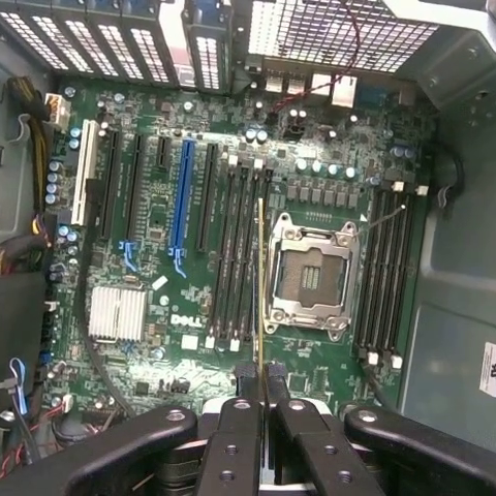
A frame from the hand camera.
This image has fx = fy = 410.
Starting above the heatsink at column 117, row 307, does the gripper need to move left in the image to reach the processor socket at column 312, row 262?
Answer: no
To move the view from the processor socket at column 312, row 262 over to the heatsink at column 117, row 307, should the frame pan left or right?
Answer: left
